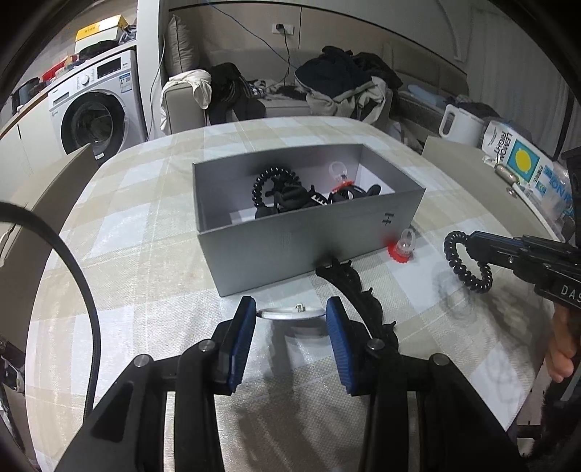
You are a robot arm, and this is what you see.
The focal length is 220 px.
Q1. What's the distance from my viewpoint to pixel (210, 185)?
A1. about 19.0 centimetres

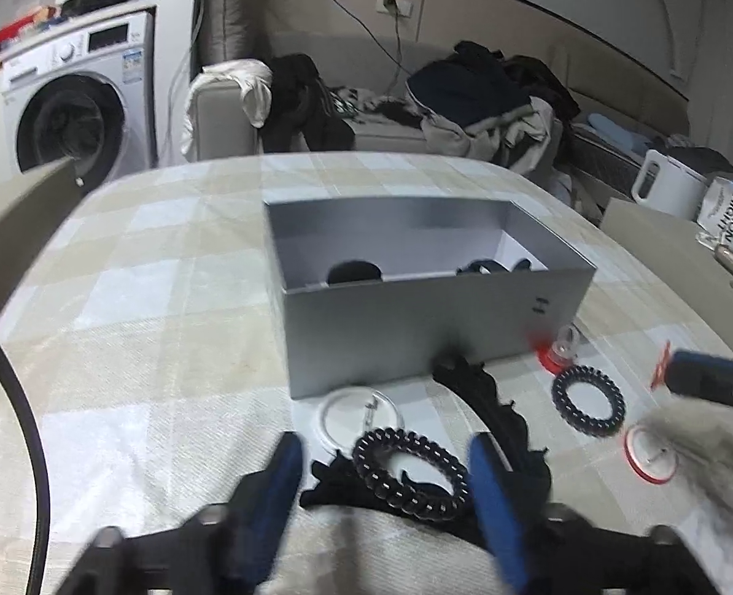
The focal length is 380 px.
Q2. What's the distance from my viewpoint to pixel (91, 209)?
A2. about 36.9 centimetres

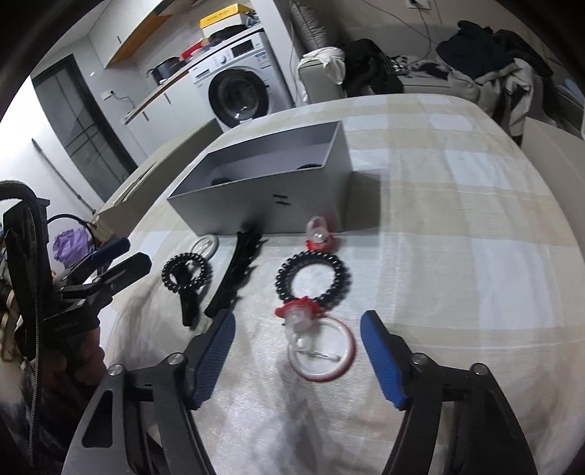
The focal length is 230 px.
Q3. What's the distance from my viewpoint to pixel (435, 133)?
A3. about 24.6 centimetres

